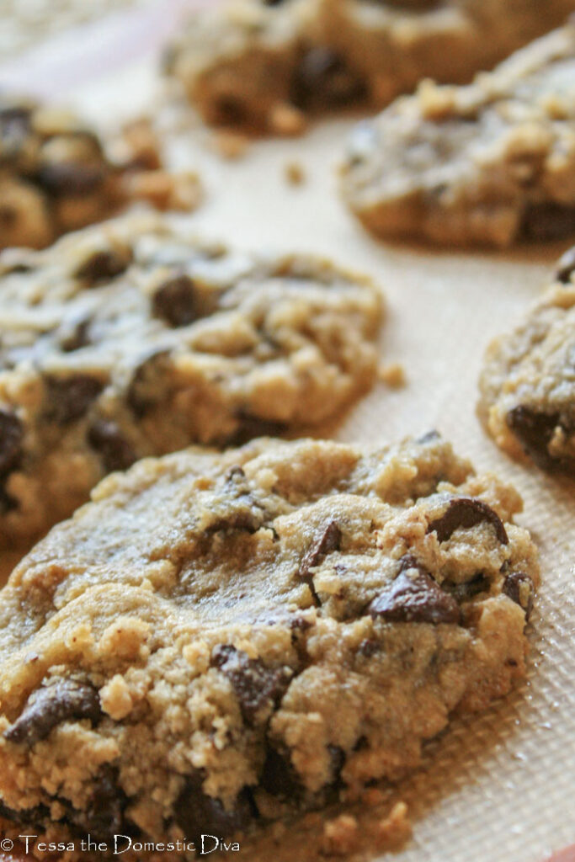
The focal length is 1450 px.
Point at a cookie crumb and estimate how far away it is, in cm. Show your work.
Position in the image: (166, 188)
Edge pixels: (126, 183), (202, 194)
Size in the image = sqrt((202 - 126)^2 + (194 - 183)^2) = 77 px
Real size ≈ 1.4 cm
Depth = focal length * real size / size in the image = 1450 * 1.4 / 77 = 26.4 cm
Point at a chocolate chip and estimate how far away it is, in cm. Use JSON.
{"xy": [415, 598], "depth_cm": 17.1}
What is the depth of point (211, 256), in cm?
23.4
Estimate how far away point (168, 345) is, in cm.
21.3
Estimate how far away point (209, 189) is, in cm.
27.7
